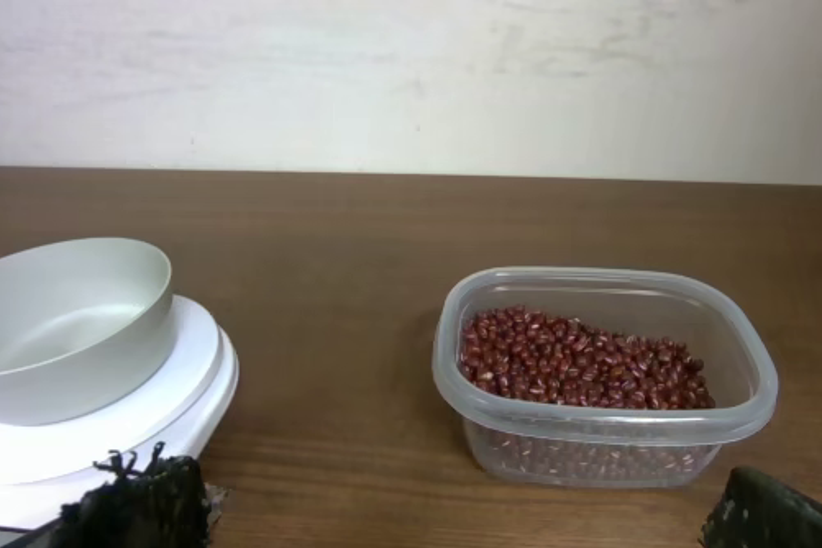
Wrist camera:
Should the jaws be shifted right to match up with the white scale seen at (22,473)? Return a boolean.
false
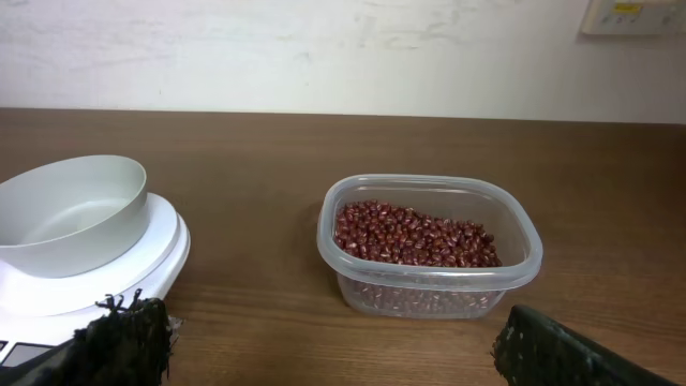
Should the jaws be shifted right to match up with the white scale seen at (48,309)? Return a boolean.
false
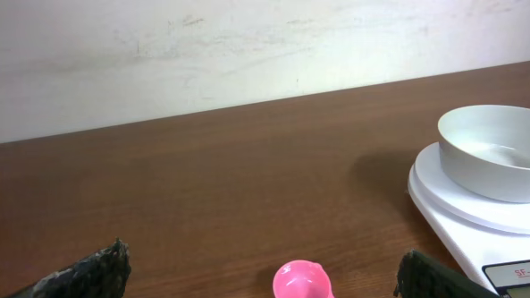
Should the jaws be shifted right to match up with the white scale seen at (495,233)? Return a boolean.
true
